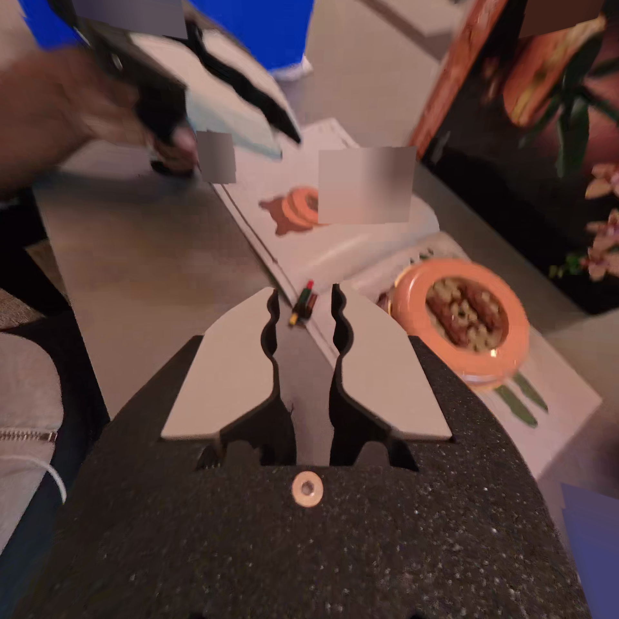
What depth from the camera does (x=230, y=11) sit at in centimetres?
27.0

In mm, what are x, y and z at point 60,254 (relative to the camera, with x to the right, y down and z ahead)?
(-201, -45, 210)

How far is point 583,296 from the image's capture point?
0.239 meters

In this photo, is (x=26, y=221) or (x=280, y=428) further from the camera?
(x=26, y=221)

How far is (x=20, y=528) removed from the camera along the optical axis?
181 millimetres

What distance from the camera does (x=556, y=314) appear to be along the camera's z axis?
0.791 ft

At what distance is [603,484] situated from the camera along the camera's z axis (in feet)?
0.610

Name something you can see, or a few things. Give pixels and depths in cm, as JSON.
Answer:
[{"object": "open instruction booklet", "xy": [365, 244], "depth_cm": 24.6}]

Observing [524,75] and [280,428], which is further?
[524,75]

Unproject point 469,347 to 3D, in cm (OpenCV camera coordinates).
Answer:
(8.6, 2.0, 14.0)

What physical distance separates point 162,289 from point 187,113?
0.123m

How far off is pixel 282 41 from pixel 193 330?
0.372m

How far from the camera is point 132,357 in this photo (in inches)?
7.28

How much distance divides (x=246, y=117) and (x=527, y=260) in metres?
0.288

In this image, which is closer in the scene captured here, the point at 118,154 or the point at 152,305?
the point at 152,305

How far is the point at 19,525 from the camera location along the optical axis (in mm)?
181

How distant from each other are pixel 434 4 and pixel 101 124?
0.675 meters

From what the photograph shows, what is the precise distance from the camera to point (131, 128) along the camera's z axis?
19.7 cm
